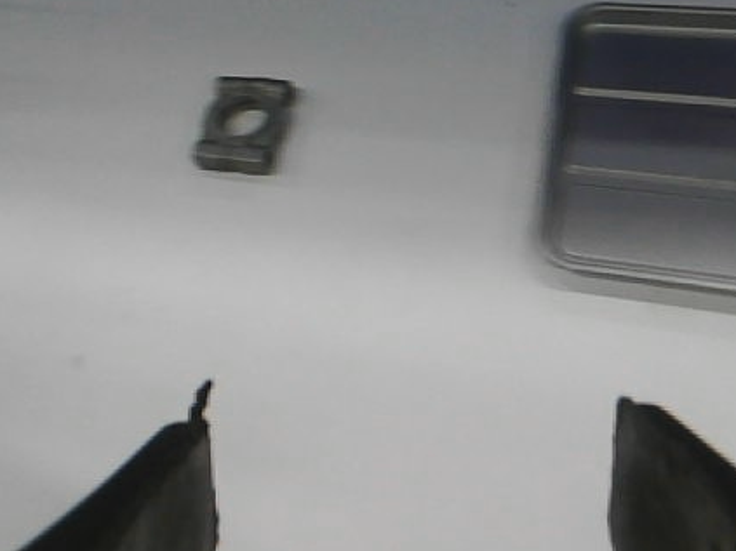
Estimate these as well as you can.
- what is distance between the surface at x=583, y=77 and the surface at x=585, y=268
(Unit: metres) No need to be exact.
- About 0.10 metres
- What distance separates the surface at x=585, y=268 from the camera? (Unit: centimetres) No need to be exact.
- About 35 centimetres
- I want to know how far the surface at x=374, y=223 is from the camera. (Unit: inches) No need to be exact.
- About 15 inches
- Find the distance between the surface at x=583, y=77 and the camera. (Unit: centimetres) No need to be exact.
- About 39 centimetres
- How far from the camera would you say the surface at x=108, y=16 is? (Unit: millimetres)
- About 471 millimetres
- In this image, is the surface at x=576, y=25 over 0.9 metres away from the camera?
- No
